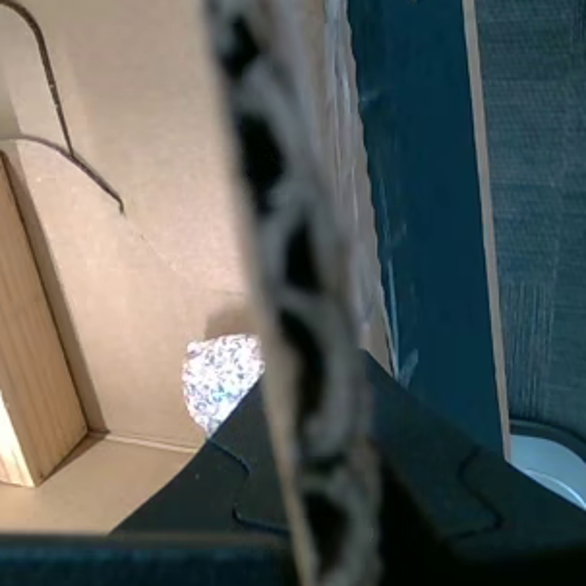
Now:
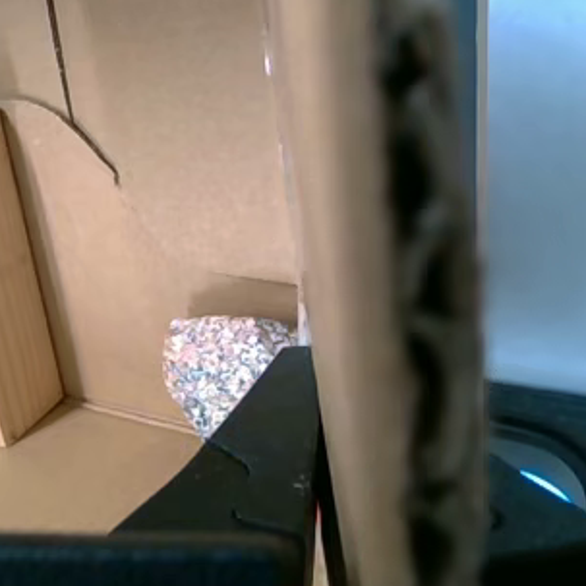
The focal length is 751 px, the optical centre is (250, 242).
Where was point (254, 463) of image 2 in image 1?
on the gripper
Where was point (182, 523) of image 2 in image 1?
on the gripper
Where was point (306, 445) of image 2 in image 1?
on the gripper
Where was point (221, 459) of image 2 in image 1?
on the gripper
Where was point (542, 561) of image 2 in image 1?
on the gripper
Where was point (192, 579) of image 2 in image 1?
on the gripper
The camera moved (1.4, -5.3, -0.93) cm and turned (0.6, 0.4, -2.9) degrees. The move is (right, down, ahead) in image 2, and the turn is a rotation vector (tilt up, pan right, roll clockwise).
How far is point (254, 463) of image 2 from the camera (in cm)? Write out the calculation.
Same point in image 1: it moves with the camera, so can't triangulate
Depth ≈ 6.9 cm
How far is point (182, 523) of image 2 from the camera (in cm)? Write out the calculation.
Same point in image 1: it moves with the camera, so can't triangulate
Depth ≈ 5.9 cm
